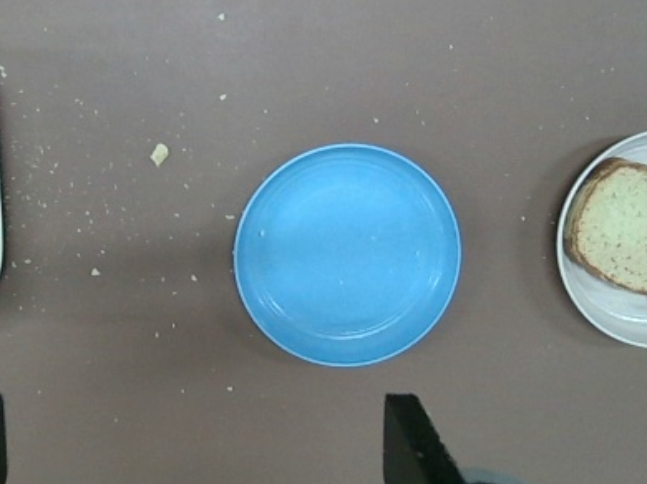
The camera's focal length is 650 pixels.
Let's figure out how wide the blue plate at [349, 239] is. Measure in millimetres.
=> about 198mm
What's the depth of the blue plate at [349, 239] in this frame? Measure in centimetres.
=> about 57.6cm
